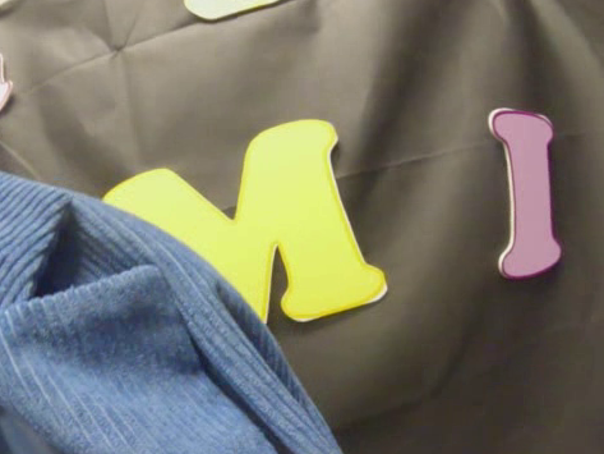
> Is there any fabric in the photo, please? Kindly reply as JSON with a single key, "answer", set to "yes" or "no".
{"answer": "yes"}
> Checking: how far is the garment near <74, 365> from my camera right now?
0.09m
> I'd like the distance from the camera to the spot at <190, 140>.
0.55m
> Taking the spot at <158, 353> as the closer one, how much farther is the spot at <450, 261>?
0.43m
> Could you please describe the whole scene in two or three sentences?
Colourful cut-out letters, including a yellow M and a purple I, are spread over a dark, creased surface. A piece of blue ribbed fabric lies at the lower left and covers part of the yellow letter. Parts of other cut-outs show at the top and left edges.
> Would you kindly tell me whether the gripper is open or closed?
The gripper isn't visible in this photo, so I can't tell whether it is open or closed.
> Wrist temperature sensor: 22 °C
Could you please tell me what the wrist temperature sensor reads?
It reads 22 °C.
